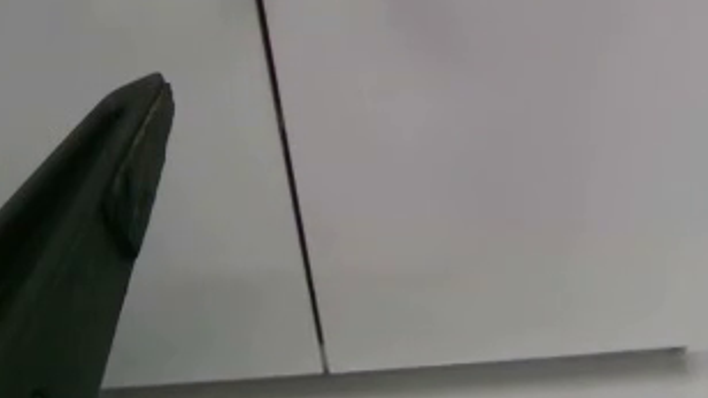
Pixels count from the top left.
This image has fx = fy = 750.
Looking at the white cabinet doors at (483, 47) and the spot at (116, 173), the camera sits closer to the spot at (116, 173).
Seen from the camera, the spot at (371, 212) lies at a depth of 17.7 inches.
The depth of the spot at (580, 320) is 21.7 inches.
